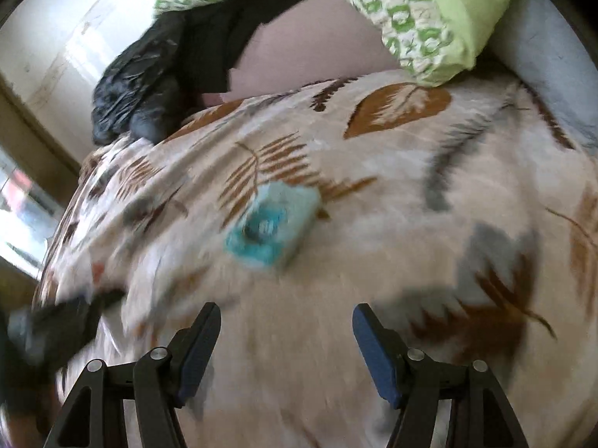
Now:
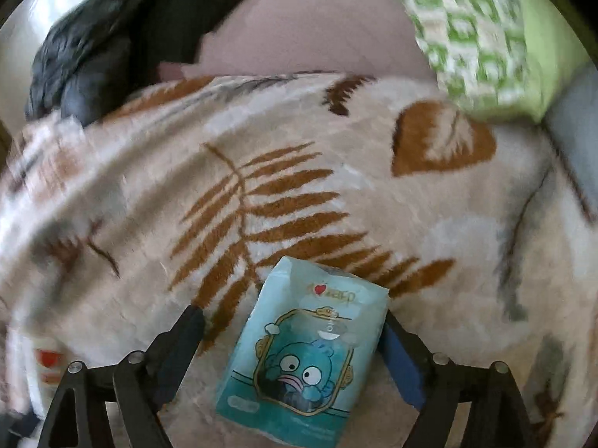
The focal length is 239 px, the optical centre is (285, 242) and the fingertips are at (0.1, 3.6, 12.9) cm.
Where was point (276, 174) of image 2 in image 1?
[275, 151]
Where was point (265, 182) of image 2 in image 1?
[269, 157]
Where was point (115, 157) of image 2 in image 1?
[182, 158]
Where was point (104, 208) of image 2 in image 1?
[177, 185]
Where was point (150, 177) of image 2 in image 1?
[205, 164]
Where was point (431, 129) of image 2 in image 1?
[385, 104]
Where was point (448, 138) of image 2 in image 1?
[398, 107]
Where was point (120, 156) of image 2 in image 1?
[185, 156]
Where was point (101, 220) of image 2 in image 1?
[177, 190]
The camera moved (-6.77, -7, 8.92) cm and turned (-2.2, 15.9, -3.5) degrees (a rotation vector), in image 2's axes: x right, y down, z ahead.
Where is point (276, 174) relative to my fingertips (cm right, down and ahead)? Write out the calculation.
Match in image 1: (275, 151)
Lens distortion: small
With the camera's turn undone = (275, 151) rotated by (2.2, -15.9, 3.5) degrees = (212, 133)
Shift in x = 212 − 276 = -64 px
Pixels from centre = 212 − 285 = -73 px
Depth = (focal length × move right − pixels from centre × move ahead) / shift = (239 × (-6.77) − (-73) × 8.92) / (-64) = (-1618.03 − (-651.16)) / (-64) = -966.87 / (-64) = 15.1 cm
Right of the camera = (x − centre x) × depth / focal length = (276 − 285) × 15.1 / 239 = -0.6 cm
Down from the camera = (y − centre y) × depth / focal length = (174 − 242) × 15.1 / 239 = -4.3 cm
Offset = (right, down, depth) − fingertips = (-0.6, -4.3, 15.1) − (0.1, 3.6, 12.9) = (-0.7, -7.9, 2.2) cm
Between the fingers? no
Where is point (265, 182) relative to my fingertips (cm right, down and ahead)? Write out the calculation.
Match in image 1: (269, 157)
Lens distortion: small
With the camera's turn undone = (269, 157) rotated by (2.2, -15.9, 3.5) degrees = (205, 138)
Shift in x = 205 − 265 = -60 px
Pixels from centre = 205 − 285 = -80 px
Depth = (focal length × move right − pixels from centre × move ahead) / shift = (239 × (-6.77) − (-80) × 8.92) / (-60) = (-1618.03 − (-713.6)) / (-60) = -904.43 / (-60) = 15.1 cm
Right of the camera ≈ -1.4 cm
Down from the camera ≈ -3.9 cm
Offset = (right, down, depth) − fingertips = (-1.4, -3.9, 15.1) − (0.1, 3.6, 12.9) = (-1.5, -7.5, 2.2) cm
Between the fingers? no
